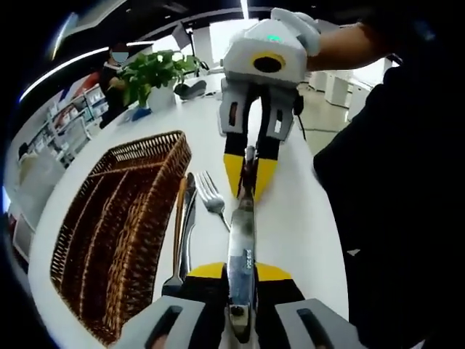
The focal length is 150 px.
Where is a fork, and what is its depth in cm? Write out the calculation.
Location: (211, 196)
Edges: (206, 206), (222, 197)
Size in the image = sqrt((222 - 206)**2 + (206 - 197)**2) = 18 px
True size ~ 2.7 cm
Depth = focal length * true size / size in the image = 150 * 2.7 / 18 = 22.5 cm
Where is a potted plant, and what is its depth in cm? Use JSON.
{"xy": [152, 73], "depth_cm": 40.3}
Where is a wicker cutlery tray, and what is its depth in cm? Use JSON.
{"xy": [120, 232], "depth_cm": 17.3}
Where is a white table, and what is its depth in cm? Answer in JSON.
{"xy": [305, 240], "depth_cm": 16.3}
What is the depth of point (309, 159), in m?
0.255
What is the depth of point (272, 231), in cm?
17.6
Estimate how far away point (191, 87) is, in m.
0.535
